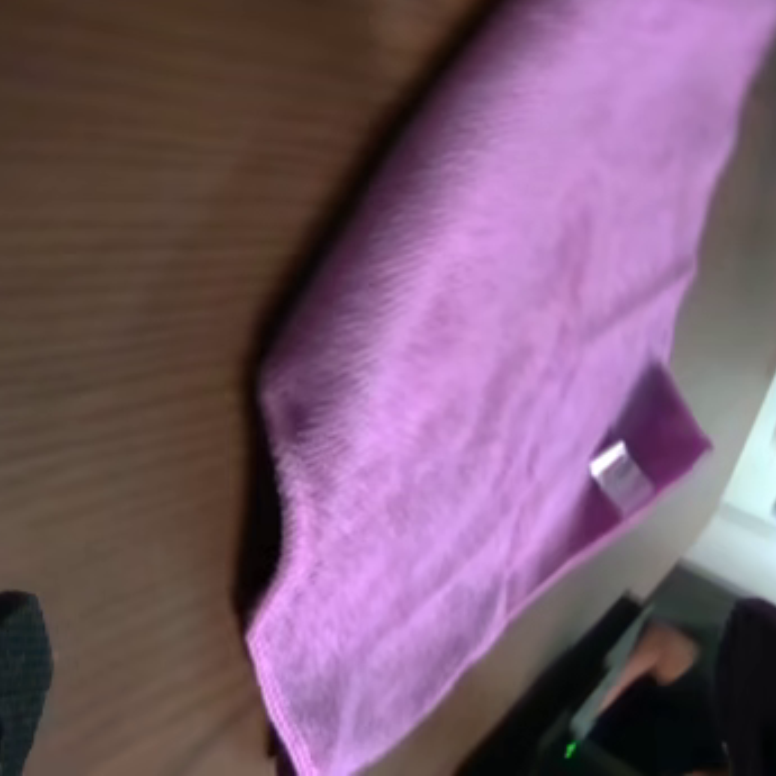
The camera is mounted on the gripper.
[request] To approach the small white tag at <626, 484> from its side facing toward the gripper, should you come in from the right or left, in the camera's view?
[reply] left
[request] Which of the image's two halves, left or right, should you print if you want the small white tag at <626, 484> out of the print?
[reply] left
